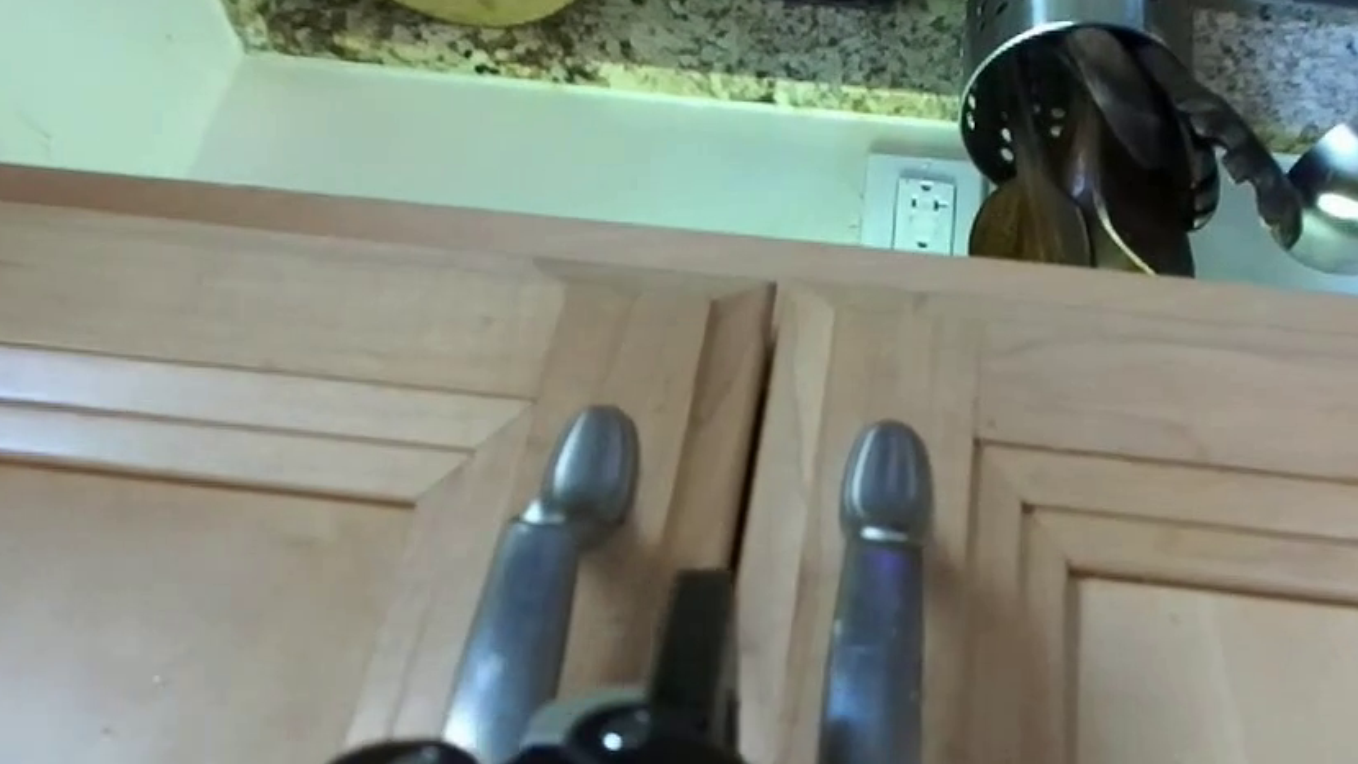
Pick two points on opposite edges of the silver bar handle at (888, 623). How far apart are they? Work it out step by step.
Real size ≈ 1.3 cm
Edges: (832, 620), (922, 626)
Apparent size = √((922 − 832)² + (626 − 620)²) = 90 px
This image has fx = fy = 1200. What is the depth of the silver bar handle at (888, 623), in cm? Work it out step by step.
Distance = focal length × real size ÷ apparent size = 1200 × 1.3 ÷ 90 = 17.3 cm
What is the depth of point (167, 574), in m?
0.211
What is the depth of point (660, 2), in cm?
72.8
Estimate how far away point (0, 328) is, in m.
0.224
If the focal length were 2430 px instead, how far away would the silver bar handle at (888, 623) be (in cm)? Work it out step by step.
Distance = focal length × real size ÷ apparent size = 2430 × 1.3 ÷ 90 = 35.1 cm
